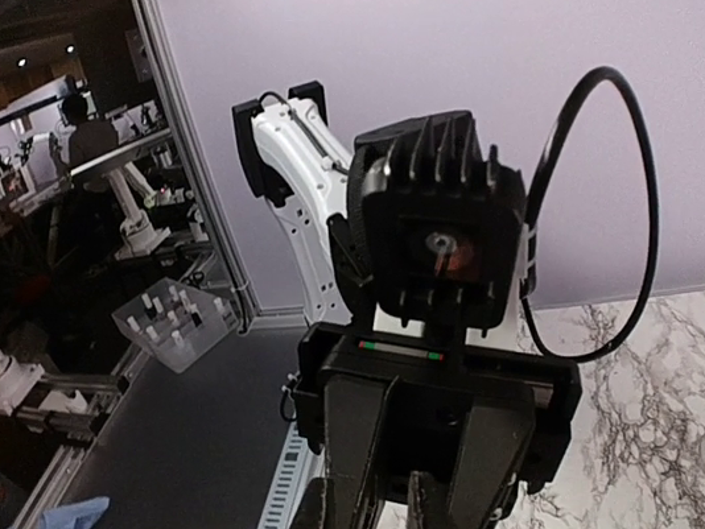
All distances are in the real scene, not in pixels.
* **Euclidean distance point <569, 413> to point <633, 472>:** 44 centimeters
* **viewer distance to point <200, 422>:** 69 centimeters
* **extra camera distance point <11, 425> compared to point <569, 413>:** 61 centimeters
* **point <602, 205> distance from viewpoint:** 69 centimeters
* **depth excess of point <190, 342> over point <642, 479>:** 40 centimeters
